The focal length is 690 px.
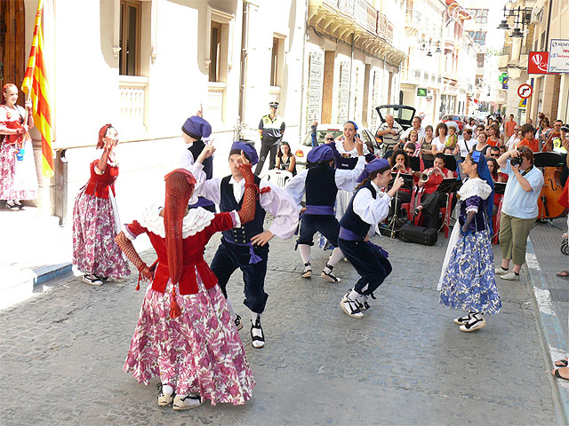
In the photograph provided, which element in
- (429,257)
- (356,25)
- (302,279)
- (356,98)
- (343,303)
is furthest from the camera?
(356,98)

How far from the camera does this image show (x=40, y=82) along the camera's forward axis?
968 centimetres

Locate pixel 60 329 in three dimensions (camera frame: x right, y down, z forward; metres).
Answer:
(-1.97, 1.03, 6.09)

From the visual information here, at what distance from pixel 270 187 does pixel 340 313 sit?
6.75 ft

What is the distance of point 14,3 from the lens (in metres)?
9.79

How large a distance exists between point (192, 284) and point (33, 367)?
1.66 metres

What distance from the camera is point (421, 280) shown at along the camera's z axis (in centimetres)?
843

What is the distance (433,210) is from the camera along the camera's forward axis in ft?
36.5

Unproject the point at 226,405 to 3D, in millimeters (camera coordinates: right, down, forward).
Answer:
(-401, 1325, 4770)

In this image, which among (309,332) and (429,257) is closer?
(309,332)

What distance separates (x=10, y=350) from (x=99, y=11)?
687 centimetres

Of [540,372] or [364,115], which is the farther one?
[364,115]

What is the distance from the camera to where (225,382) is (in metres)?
4.61

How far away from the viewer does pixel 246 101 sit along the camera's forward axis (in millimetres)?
17469

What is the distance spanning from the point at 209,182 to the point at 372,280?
2.10 metres

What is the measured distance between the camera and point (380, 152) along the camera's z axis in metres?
17.5

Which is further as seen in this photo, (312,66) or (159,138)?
(312,66)

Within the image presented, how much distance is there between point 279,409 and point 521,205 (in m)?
4.84

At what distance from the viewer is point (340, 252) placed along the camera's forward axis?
8062mm

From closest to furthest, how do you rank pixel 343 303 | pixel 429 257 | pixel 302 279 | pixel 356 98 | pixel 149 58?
pixel 343 303
pixel 302 279
pixel 429 257
pixel 149 58
pixel 356 98

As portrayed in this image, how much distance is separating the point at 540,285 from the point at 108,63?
7.43 meters

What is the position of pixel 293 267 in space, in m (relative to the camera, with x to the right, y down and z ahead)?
(0.12, 0.70, 8.83)

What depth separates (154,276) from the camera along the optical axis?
15.1ft
